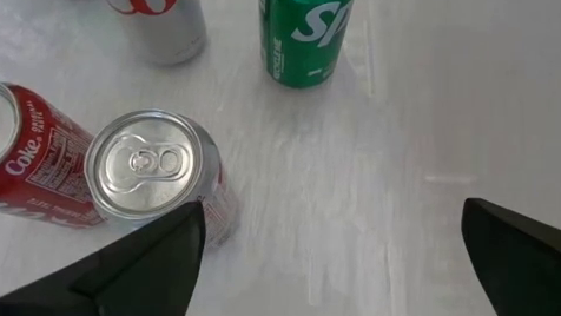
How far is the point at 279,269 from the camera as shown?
27.9 centimetres

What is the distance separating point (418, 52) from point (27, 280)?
1.198 ft

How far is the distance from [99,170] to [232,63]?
19.0cm

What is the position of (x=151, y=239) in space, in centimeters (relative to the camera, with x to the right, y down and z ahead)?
(-2.7, 1.7, 8.1)

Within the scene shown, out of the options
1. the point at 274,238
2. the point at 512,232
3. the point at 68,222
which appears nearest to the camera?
the point at 512,232

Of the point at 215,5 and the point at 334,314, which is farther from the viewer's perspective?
the point at 215,5

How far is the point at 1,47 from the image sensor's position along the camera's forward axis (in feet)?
1.132

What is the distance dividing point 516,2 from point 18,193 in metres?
0.441

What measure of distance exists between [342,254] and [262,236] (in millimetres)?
62

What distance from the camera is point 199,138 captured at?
0.608 feet

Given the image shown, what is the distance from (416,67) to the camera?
1.111ft

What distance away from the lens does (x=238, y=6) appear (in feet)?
1.188

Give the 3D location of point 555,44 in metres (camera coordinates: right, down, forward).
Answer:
(0.264, -0.109, 0.349)

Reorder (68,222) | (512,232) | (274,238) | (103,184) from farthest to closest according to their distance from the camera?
(274,238) > (68,222) > (103,184) > (512,232)

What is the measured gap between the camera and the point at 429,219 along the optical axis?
0.956ft

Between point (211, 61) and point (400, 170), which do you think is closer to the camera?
point (400, 170)

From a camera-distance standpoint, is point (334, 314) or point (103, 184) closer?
point (103, 184)

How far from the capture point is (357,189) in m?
0.300

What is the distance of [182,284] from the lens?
0.091m

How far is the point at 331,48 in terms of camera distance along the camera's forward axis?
10.93 inches

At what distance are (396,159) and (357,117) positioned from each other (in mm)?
48

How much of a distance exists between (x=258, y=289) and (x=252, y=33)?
0.729 feet

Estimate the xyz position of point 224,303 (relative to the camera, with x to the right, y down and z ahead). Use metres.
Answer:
(-0.039, 0.103, 0.272)
